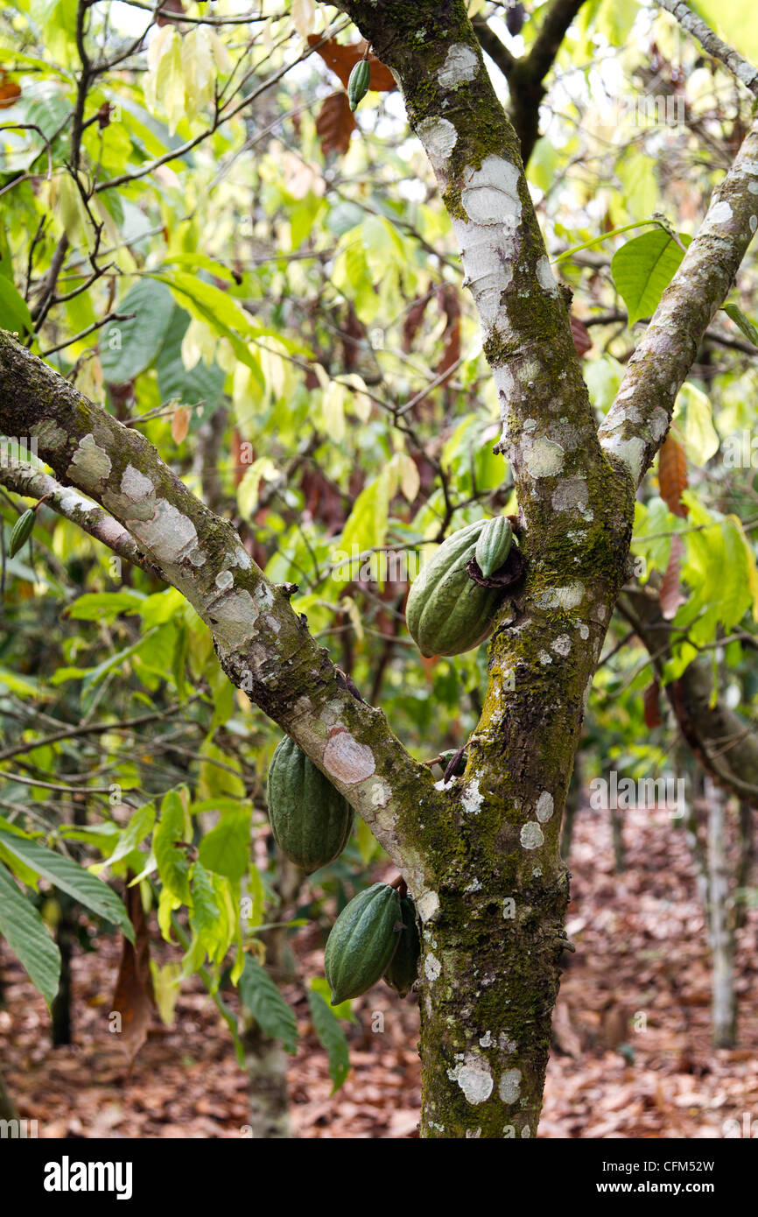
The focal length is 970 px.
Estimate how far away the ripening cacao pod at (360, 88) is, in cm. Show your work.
Endpoints: (363, 58), (353, 112)
Actual size ≈ 7.3 cm
Size in pixels = √((363 - 353)² + (112 - 58)²) = 55 px
Depth = focal length × actual size / size in pixels = 970 × 7.3 / 55 = 128.7 cm
